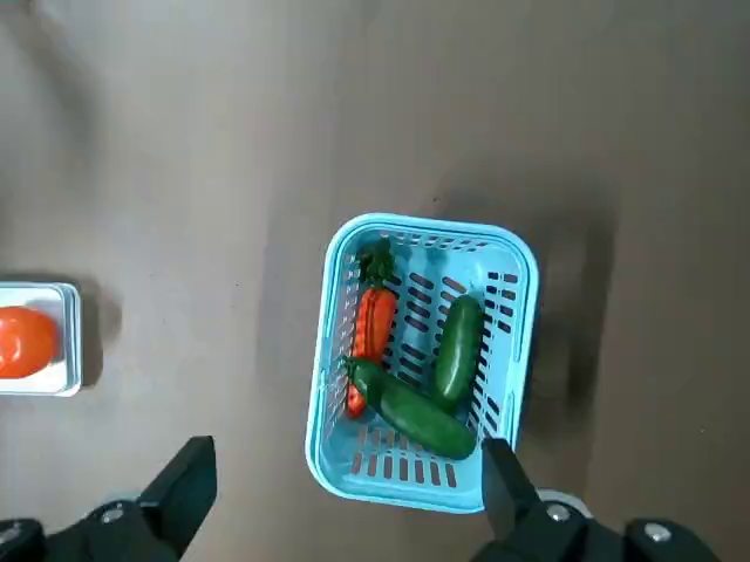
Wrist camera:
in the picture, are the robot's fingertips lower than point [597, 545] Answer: no
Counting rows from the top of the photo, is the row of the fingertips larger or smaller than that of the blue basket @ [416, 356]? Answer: larger
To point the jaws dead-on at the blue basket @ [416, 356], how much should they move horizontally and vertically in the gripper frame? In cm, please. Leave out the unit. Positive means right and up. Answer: 5.8, -8.8
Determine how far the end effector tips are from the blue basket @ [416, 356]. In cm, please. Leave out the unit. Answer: 42.9
